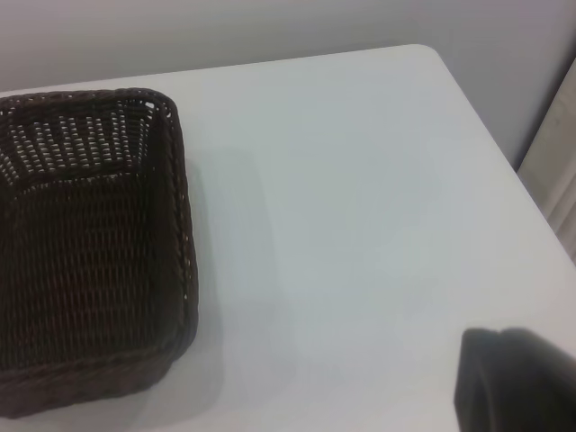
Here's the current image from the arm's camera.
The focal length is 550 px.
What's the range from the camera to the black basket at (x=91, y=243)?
0.538 metres or so.

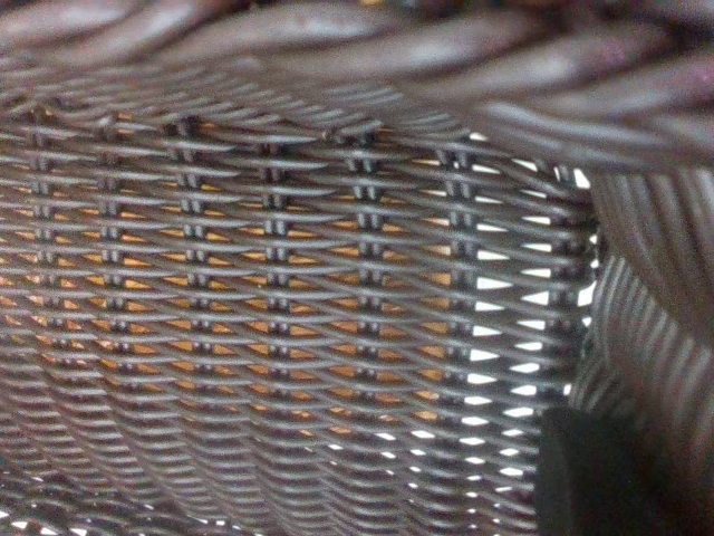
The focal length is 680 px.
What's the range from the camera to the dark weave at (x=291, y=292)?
0.198 metres or so.

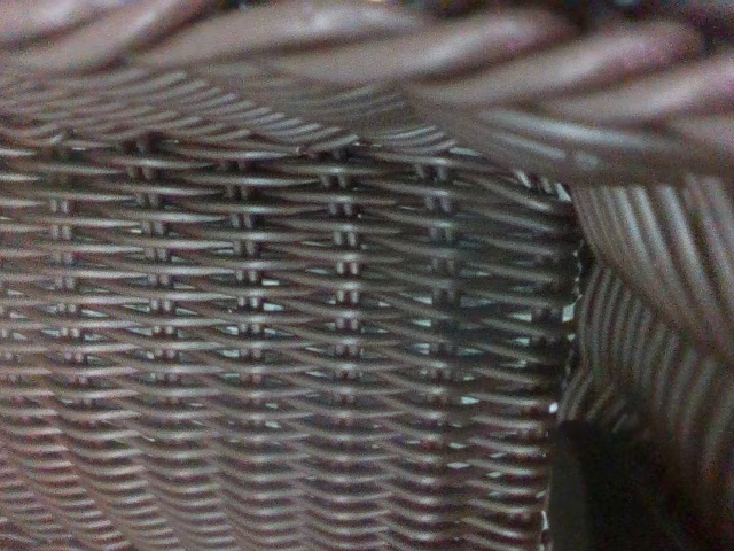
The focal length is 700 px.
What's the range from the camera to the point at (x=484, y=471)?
0.220 metres or so.

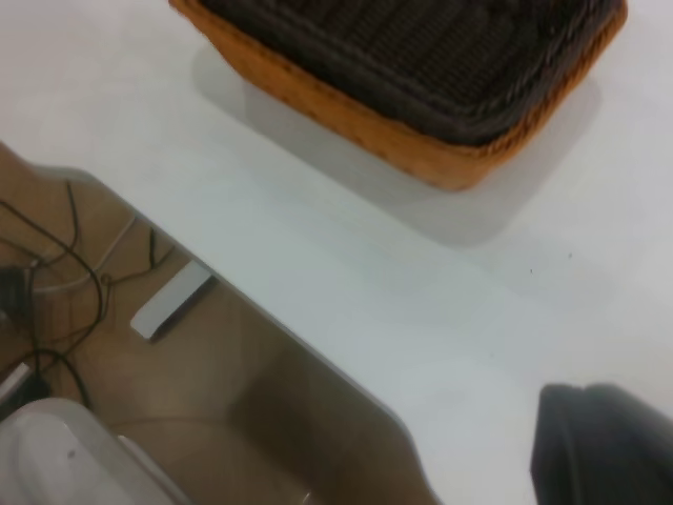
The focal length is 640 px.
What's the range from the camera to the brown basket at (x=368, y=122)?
0.432 metres or so.

